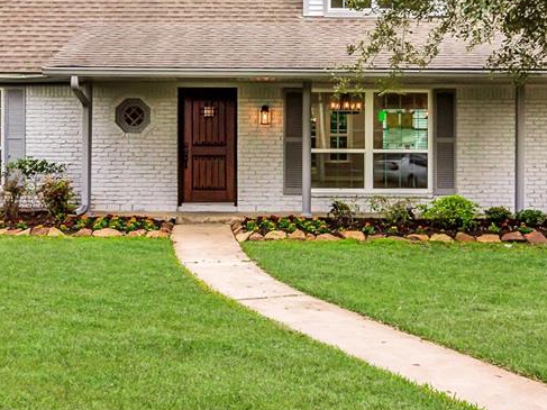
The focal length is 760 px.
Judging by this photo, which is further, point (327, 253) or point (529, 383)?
point (327, 253)

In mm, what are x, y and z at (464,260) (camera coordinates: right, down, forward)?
(2249, 637, 9038)

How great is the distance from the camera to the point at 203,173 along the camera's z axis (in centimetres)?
1292

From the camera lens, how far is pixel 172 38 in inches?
479

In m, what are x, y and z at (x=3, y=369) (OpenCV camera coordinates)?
(-1.64, 0.99, 4.70)

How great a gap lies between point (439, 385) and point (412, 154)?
8.14 metres

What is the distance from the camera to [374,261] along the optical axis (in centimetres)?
891

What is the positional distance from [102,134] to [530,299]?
776 centimetres

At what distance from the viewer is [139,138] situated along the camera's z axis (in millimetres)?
12538

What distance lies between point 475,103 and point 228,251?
17.4 ft

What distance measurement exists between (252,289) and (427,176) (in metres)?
5.86

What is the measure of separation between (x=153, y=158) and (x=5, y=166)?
7.83 ft

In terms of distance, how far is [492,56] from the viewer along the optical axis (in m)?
10.2

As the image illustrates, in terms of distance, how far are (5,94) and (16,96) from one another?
0.62 ft

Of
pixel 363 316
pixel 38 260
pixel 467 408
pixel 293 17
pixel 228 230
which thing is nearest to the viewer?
pixel 467 408

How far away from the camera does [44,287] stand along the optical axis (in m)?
7.18

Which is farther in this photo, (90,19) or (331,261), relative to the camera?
(90,19)

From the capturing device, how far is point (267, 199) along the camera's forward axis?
1257 centimetres

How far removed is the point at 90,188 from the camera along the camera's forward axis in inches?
487

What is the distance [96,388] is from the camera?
441 cm

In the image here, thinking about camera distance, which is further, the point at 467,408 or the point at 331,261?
the point at 331,261

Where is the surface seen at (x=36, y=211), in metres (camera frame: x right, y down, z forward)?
(-3.86, 0.10, 12.34)

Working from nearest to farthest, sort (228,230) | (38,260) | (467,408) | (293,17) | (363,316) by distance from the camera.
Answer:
(467,408)
(363,316)
(38,260)
(228,230)
(293,17)
